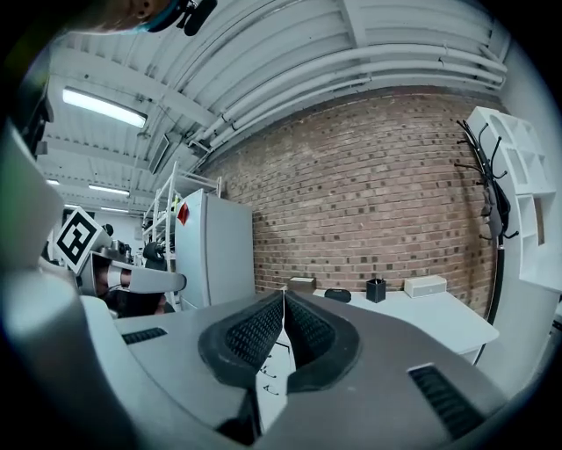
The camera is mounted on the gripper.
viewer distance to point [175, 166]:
1095 millimeters.
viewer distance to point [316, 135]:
1081 millimeters.
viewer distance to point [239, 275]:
1046 millimeters.
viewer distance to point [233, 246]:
1027 millimeters.
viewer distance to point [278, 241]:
1193 millimeters.
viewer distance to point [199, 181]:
1393 millimeters.
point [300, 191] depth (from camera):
1122 millimeters.
